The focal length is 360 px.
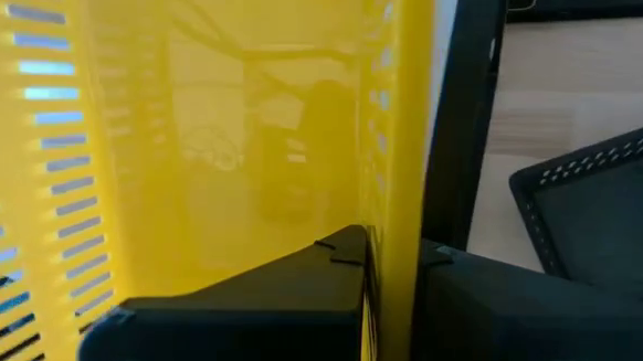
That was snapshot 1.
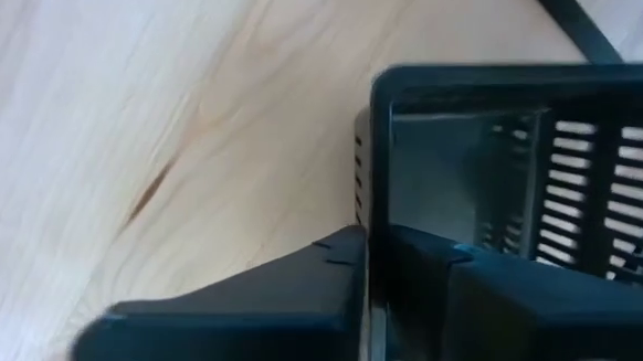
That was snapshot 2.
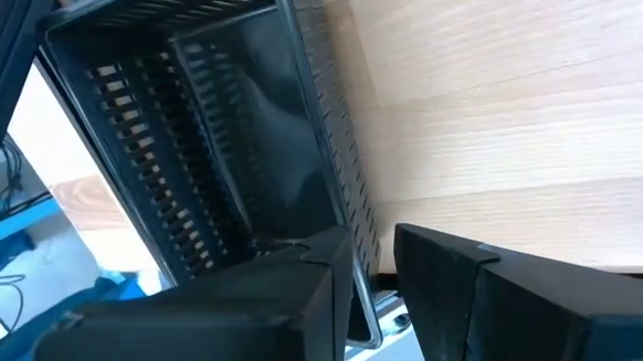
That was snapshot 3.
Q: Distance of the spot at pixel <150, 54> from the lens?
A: ~19.5 centimetres
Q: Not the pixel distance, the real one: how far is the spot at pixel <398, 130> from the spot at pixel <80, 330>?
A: ~15.0 centimetres
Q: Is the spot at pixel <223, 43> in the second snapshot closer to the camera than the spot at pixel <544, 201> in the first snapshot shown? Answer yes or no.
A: yes
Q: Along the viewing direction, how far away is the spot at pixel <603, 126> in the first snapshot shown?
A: ~23.2 centimetres
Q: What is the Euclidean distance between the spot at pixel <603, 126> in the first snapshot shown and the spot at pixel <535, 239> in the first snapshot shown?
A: ~9.4 centimetres
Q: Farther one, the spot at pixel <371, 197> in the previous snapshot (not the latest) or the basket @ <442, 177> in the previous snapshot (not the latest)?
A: the basket @ <442, 177> in the previous snapshot (not the latest)
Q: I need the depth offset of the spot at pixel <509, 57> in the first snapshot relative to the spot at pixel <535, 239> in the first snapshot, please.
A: ~4.1 centimetres
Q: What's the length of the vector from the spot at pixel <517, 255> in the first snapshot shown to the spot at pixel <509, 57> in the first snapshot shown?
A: ~14.5 centimetres
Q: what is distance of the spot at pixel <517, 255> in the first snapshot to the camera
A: ~24.9 centimetres
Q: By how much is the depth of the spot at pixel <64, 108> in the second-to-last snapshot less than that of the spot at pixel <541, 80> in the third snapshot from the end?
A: 13.7 centimetres
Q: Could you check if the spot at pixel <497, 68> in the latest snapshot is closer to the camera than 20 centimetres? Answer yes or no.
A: yes
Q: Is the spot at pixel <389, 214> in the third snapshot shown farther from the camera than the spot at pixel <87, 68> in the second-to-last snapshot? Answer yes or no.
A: yes
